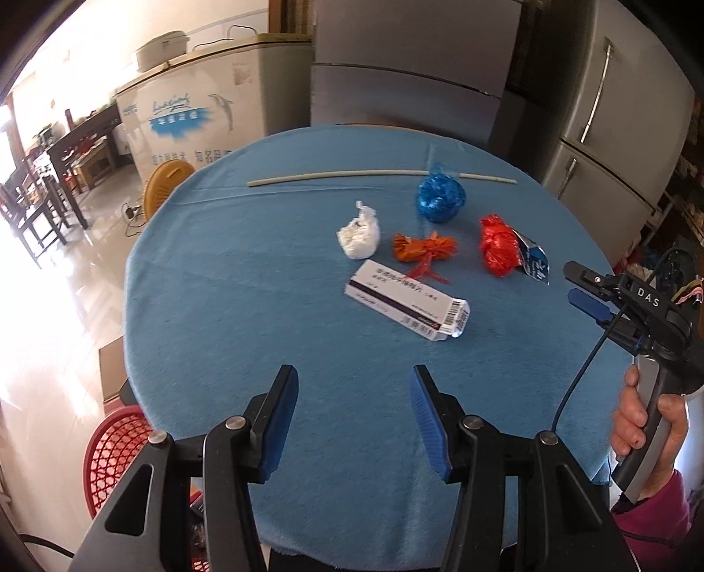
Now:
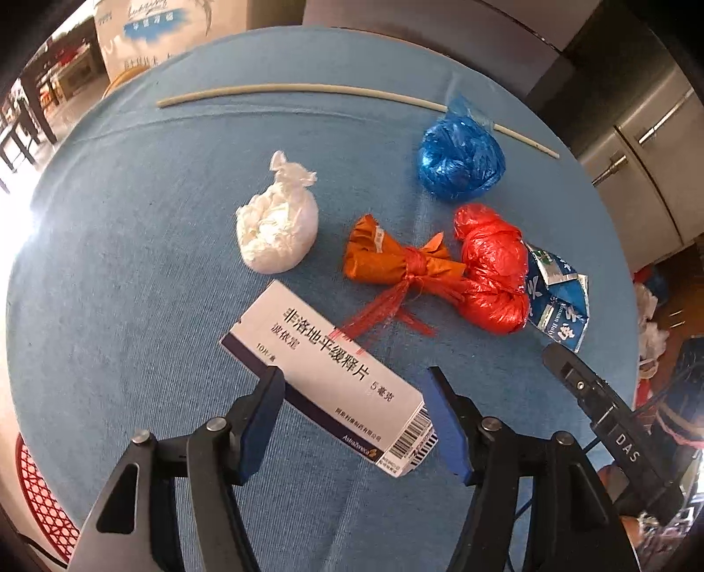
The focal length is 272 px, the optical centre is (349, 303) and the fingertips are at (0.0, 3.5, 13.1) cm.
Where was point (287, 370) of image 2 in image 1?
[384, 291]
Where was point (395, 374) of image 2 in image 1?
[434, 293]
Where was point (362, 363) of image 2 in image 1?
[418, 285]
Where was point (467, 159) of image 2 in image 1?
[442, 195]
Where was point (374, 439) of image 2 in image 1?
[434, 318]
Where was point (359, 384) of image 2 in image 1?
[419, 293]
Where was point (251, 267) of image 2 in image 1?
[351, 256]
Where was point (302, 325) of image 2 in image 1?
[386, 274]
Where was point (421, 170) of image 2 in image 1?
[421, 208]
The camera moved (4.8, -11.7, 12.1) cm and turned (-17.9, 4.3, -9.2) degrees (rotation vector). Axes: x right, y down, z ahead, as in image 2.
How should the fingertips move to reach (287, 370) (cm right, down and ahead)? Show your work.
Same point in image 1: (384, 291)
Lens distortion: small
Without the rotation = (384, 291) rotated by (17.9, -4.3, 9.2) degrees = (374, 207)
Shift in y = 207 - 370 = -163 px
Pixels from centre = 207 - 303 = -96 px
Depth = (focal length · move down - pixels from centre · move ahead) / shift = (272 · (-11.7) - (-96) · 12.1) / (-163) = (-3182.4 - (-1161.6)) / (-163) = -2020.8 / (-163) = 12.4 cm
Right of the camera ≈ -3.0 cm
Down from the camera ≈ 3.2 cm
From the fingertips = (right, down, depth) - fingertips = (-3.0, 3.2, 12.4) - (0.0, 3.5, 13.1) = (-3.0, -0.3, -0.7) cm
If I closed now, would that point be between the fingertips? maybe
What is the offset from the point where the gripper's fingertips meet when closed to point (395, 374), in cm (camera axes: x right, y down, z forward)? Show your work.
Same point in image 1: (434, 293)
Lens distortion: small
Without the rotation = (434, 293) rotated by (17.9, -4.3, 9.2) degrees = (423, 219)
Shift in y = 219 - 374 = -155 px
Pixels from centre = 219 - 303 = -84 px
Depth = (focal length · move down - pixels from centre · move ahead) / shift = (272 · (-11.7) - (-84) · 12.1) / (-155) = (-3182.4 - (-1016.4)) / (-155) = -2166 / (-155) = 14.0 cm
Right of the camera ≈ 2.4 cm
Down from the camera ≈ 3.8 cm
From the fingertips = (right, down, depth) - fingertips = (2.4, 3.8, 14.0) - (0.0, 3.5, 13.1) = (2.4, 0.3, 0.9) cm
If I closed now, would that point be between the fingertips? maybe
